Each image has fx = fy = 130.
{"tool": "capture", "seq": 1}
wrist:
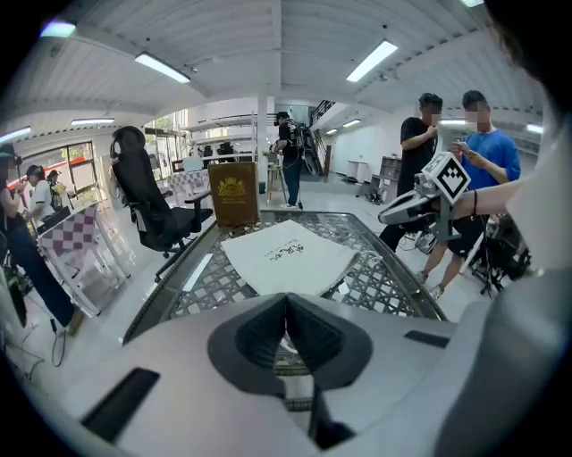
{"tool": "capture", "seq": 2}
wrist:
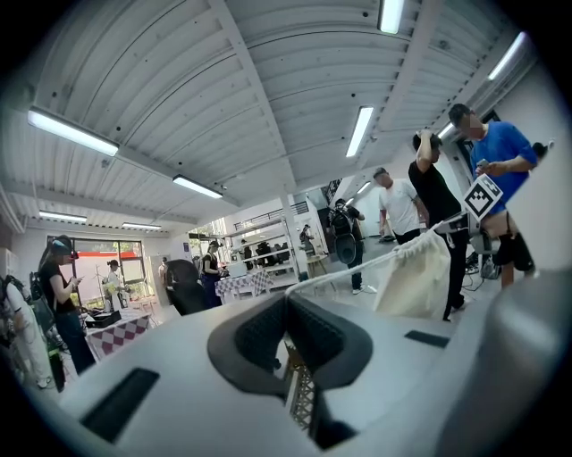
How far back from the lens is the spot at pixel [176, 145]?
roughly 4.9 feet
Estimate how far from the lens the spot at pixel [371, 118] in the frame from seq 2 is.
roughly 6.0 feet
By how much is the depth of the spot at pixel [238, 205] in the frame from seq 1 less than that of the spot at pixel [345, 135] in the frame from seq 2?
6.0 feet
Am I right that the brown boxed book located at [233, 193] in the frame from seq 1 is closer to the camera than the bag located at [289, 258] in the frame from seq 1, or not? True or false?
false
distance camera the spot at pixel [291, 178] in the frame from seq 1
roughly 7.6 feet
